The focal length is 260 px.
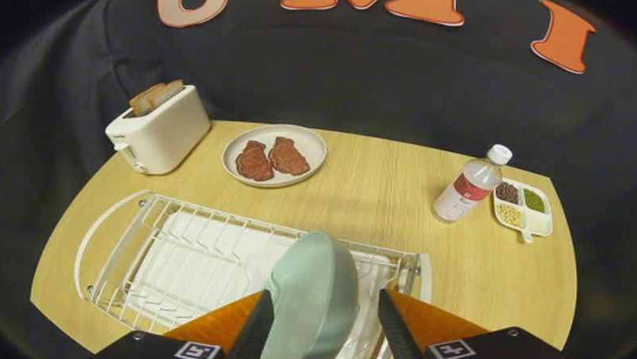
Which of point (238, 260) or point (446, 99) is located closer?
point (238, 260)

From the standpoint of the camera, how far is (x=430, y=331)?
0.085 metres

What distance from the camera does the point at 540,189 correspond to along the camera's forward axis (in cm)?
45.7

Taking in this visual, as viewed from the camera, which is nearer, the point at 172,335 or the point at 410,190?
the point at 172,335

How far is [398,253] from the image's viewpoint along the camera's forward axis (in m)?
0.345

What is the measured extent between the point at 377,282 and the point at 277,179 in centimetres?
25.6

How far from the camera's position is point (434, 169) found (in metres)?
0.491

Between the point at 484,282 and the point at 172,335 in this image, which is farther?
the point at 484,282

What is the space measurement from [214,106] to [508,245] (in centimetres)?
76.8

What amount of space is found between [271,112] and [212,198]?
31.1cm

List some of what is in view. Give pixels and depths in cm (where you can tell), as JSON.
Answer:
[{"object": "wooden table", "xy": [391, 188], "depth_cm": 45.3}, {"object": "pale green plate", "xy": [311, 308]}, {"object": "plastic bottle", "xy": [469, 185], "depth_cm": 31.5}, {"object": "white toaster", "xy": [160, 128], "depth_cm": 40.6}, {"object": "white wire dish rack", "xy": [176, 260]}]

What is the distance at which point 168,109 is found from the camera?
1.364ft

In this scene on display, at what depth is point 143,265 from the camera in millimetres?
328

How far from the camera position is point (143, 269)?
0.323m

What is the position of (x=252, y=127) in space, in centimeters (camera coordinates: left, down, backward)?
(14.8, -13.8, -57.3)

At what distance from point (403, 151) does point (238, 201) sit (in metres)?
0.344

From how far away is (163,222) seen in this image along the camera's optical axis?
1.262ft

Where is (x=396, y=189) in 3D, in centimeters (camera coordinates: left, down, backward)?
(-13.8, 1.8, -45.2)
